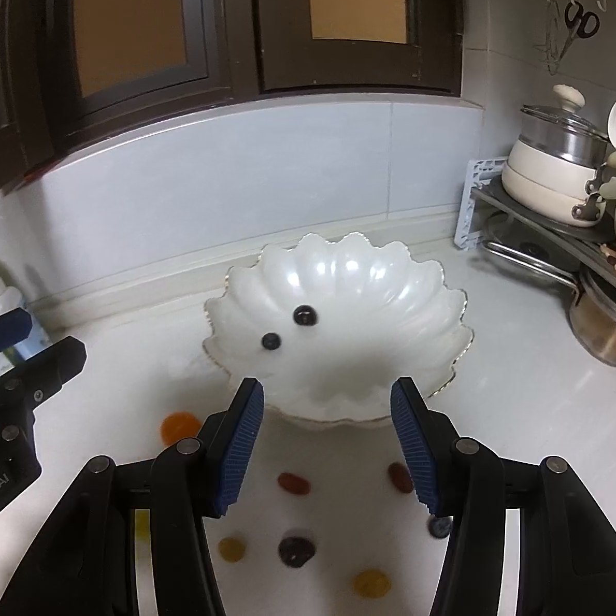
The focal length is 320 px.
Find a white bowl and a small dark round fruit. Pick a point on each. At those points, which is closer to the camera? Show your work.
White bowl: pixel (389, 317), depth ≈ 39.5 cm
Small dark round fruit: pixel (295, 549), depth ≈ 19.0 cm
Comparison: 19.0 < 39.5
Closer to the camera: small dark round fruit
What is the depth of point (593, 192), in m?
0.295
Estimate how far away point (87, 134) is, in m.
0.361
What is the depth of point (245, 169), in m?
0.393
